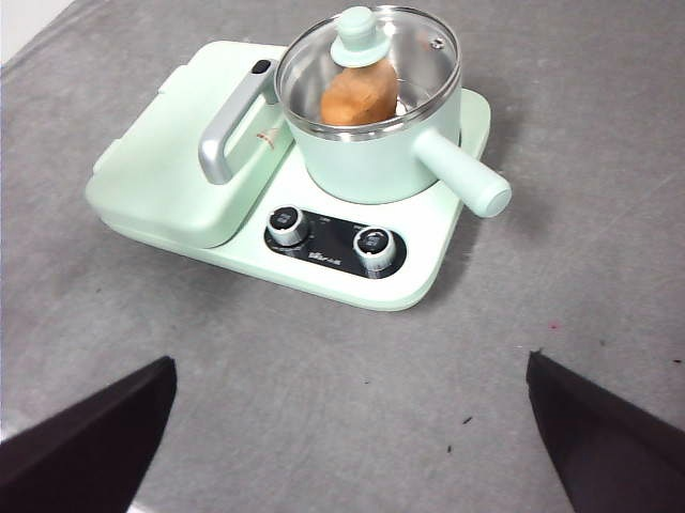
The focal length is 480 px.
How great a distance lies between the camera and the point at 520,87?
561 mm

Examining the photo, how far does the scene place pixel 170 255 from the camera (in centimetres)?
52.0

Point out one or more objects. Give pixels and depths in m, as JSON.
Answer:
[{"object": "pot", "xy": [375, 160], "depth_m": 0.388}, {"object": "lid", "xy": [368, 53], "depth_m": 0.371}, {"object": "orange-brown potato", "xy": [360, 94], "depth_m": 0.398}]

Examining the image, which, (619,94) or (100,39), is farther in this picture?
(100,39)

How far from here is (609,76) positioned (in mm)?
543

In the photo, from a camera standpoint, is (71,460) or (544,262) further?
(544,262)

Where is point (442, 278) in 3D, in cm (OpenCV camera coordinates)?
(8.5, 2.2, 44.6)

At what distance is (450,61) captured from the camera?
1.291 ft

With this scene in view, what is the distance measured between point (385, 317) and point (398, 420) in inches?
3.56

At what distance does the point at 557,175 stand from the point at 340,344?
0.273 m

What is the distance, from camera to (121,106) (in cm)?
68.7

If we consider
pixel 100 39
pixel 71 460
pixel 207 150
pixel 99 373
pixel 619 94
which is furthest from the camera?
pixel 100 39

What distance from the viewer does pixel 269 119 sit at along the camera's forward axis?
46.9 cm

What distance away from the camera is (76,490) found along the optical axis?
0.085m

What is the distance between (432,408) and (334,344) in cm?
10.1

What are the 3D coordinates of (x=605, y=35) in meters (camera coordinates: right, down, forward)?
(0.305, -0.264, 0.581)

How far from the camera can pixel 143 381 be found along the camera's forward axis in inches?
4.17

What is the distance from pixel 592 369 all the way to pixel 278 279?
0.872ft
